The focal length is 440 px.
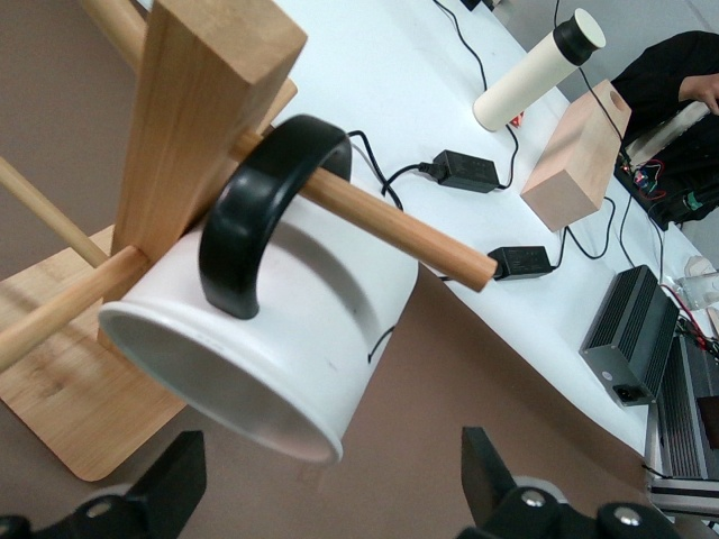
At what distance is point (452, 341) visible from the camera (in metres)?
0.554

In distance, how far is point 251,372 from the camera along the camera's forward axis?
0.381 feet

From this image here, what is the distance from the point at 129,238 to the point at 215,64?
0.107m

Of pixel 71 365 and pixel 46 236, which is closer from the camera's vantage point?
pixel 71 365

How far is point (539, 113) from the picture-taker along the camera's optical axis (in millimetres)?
919

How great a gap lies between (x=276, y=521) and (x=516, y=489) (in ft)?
1.077

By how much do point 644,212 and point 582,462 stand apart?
0.705 m

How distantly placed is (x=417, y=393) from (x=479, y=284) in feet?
1.344

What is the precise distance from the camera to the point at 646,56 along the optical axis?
4.449 ft

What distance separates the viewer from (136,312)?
0.119 metres

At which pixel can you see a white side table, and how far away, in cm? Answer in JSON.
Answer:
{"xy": [449, 101], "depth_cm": 75.2}

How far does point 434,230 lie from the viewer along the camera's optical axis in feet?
0.377

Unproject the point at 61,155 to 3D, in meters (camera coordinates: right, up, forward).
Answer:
(-0.269, 0.106, 0.384)

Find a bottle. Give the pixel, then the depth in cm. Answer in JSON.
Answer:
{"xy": [539, 66], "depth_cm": 68.0}

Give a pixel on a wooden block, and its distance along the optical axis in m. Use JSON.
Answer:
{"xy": [576, 156], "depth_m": 0.739}

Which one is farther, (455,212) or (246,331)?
(455,212)

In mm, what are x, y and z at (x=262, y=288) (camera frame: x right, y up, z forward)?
(-29, -4, 125)

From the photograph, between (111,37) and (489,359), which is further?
(489,359)

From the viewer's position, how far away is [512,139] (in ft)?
2.700

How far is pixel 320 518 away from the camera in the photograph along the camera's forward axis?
39.5cm
